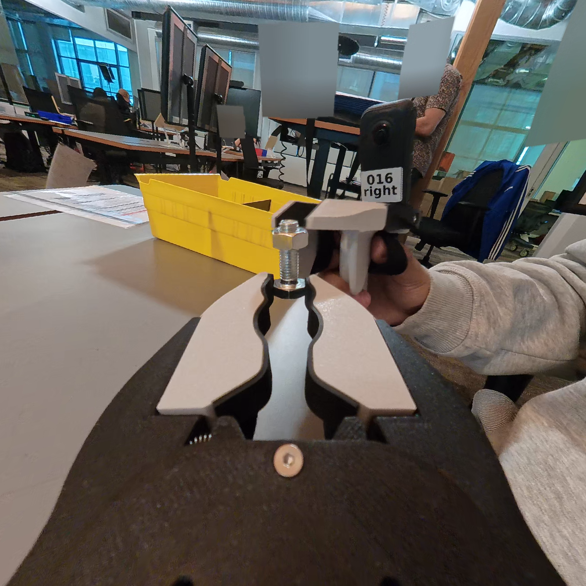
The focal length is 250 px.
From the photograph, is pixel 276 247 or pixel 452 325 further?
pixel 452 325

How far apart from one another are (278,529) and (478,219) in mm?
2450

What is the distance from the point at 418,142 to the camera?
172.9 centimetres

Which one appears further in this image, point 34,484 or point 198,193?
point 198,193

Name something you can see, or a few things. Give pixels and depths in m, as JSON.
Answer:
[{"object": "silver bolt", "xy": [287, 263], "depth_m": 0.121}, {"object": "yellow bin", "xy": [206, 218], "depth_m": 0.373}, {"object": "grey table", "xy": [79, 285], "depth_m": 0.291}, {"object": "silver hex nut", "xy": [290, 240], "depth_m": 0.112}, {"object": "laminated sheet", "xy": [88, 203], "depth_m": 0.548}]

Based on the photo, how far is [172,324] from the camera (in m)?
0.261

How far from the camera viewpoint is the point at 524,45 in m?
3.405

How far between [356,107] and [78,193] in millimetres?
1442

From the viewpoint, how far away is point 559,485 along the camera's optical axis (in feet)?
0.524

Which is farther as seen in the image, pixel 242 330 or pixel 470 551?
pixel 242 330

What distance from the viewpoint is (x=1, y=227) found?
381 millimetres

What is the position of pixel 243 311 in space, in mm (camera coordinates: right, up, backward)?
(-20, -7, -97)

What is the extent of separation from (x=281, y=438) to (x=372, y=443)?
0.148 metres

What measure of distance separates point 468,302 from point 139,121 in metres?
4.775

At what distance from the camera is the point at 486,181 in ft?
6.578

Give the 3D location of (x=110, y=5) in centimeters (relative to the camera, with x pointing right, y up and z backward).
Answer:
(-336.7, 532.0, -454.7)

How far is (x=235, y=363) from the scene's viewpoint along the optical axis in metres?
0.076

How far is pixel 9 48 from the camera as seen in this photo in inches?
188.36
